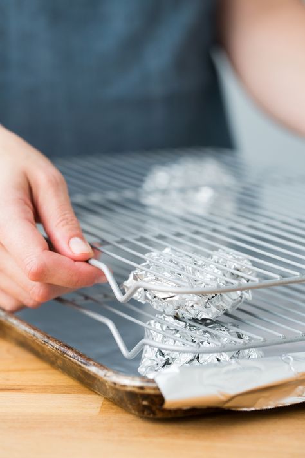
Measured end to end, the wrinkled foil seen at column 201, row 280 is approximately 9 centimeters.
The camera is separated from the wrinkled foil seen at column 201, row 280 by 62 centimeters.
